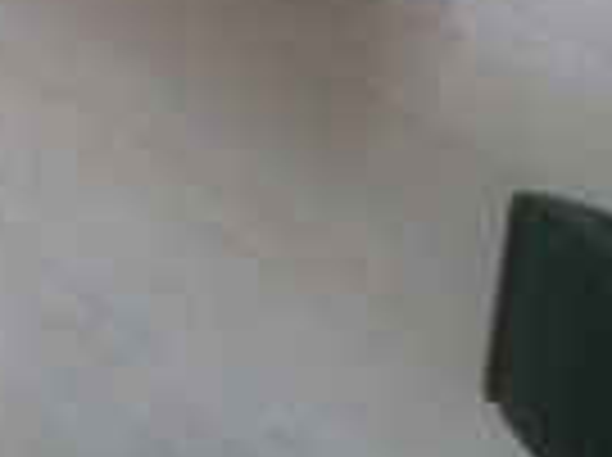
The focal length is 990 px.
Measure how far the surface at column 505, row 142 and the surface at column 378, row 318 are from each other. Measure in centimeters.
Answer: 4 centimeters
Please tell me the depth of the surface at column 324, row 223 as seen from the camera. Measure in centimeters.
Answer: 17 centimeters
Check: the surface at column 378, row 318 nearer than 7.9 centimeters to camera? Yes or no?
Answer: no
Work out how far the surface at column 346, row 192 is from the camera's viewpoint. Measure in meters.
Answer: 0.17 meters
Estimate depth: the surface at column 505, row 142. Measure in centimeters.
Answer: 18 centimeters
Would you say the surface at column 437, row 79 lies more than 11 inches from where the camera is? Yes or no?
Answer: no
